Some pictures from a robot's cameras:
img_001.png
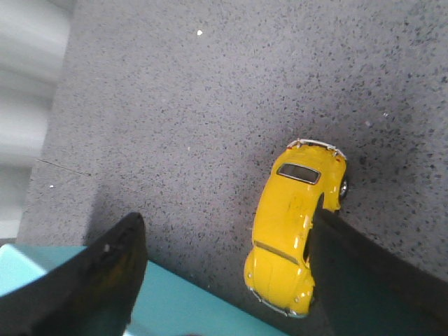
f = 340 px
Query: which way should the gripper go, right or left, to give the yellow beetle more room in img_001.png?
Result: left
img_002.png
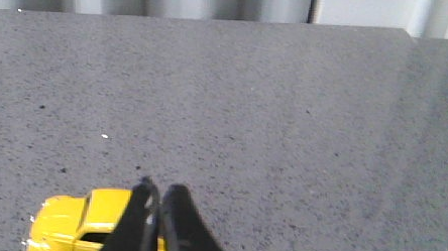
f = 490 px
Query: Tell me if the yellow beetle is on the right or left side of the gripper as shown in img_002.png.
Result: left
